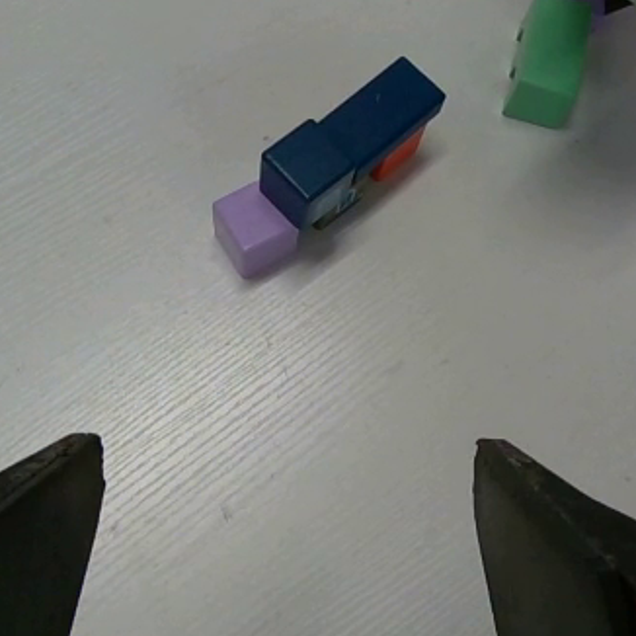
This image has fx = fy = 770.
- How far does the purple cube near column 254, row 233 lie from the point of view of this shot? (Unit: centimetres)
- 34.2 centimetres
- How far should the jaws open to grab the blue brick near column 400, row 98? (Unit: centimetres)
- 3.0 centimetres
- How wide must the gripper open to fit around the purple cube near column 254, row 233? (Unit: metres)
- 0.029 metres
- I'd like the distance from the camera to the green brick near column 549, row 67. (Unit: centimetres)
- 38.1 centimetres
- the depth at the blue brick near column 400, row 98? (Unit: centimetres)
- 34.6 centimetres
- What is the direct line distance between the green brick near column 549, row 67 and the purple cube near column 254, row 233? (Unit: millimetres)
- 175 millimetres
